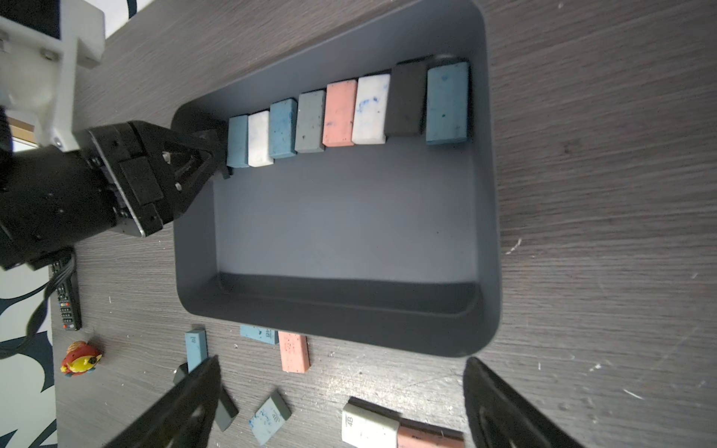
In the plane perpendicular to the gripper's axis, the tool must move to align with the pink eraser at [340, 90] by 0.8 centimetres left and 8.8 centimetres up.
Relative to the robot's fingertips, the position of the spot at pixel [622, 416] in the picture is lower.
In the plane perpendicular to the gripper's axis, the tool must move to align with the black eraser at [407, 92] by 3.9 centimetres right and 8.7 centimetres up.
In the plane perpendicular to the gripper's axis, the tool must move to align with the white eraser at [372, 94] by 1.6 centimetres right and 8.6 centimetres up.
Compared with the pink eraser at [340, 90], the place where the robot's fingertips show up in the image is lower.
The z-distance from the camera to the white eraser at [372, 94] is 18.4 centimetres.
